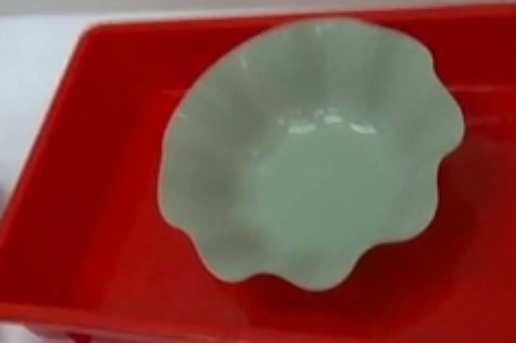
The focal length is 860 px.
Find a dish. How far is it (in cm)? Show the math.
Pixel: (305, 149)
Endpoints: (183, 231), (435, 73)
Apparent size = √((435 − 183)² + (231 − 73)²) = 297 px
Real size ≈ 21.7 cm
Distance from the camera = focal length × real size ÷ apparent size = 860 × 21.7 ÷ 297 = 62.8 cm
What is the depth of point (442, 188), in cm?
65.0
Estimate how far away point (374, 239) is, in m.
0.578
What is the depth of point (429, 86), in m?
0.622
